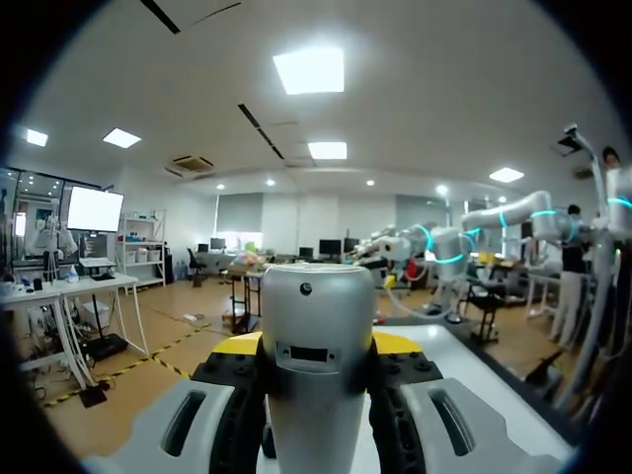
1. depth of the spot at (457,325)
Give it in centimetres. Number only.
172
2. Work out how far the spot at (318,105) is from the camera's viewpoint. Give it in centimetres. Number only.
201
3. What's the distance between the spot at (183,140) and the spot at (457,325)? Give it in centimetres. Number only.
438
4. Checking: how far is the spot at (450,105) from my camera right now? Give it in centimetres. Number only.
162
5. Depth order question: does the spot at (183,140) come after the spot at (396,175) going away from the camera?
Nope
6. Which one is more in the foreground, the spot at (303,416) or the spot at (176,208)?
spot at (303,416)
